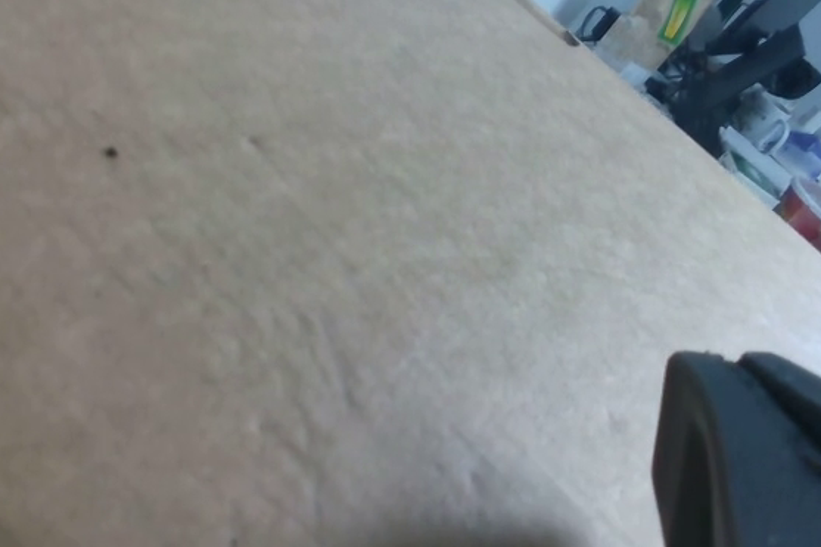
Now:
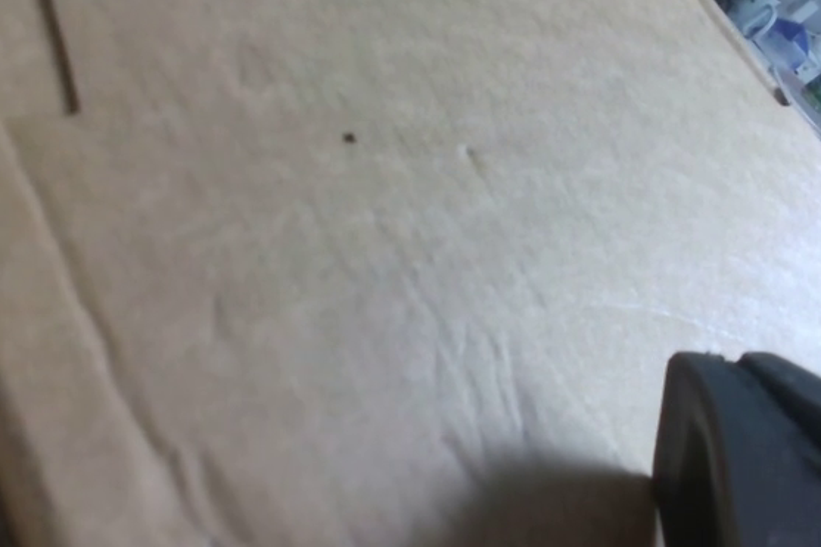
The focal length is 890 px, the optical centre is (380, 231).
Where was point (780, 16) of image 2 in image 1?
[793, 129]
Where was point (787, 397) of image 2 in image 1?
on the gripper
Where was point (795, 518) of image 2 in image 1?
on the gripper
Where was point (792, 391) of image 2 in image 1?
on the gripper
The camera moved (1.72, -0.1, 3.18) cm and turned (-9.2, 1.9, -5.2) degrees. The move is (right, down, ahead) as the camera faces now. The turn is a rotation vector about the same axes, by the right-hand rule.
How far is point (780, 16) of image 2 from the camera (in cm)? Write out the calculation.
Match in image 1: (793, 129)
Lens distortion: small
Corrected for the turn = (793, 129) rotated by (9.2, -1.9, 5.2) degrees = (783, 21)
Parallax in y = 21 − 16 = 5 px, too small to triangulate
Depth ≈ 167.4 cm
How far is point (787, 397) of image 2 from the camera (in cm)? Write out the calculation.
Match in image 1: it moves with the camera, so can't triangulate
Depth ≈ 10.1 cm
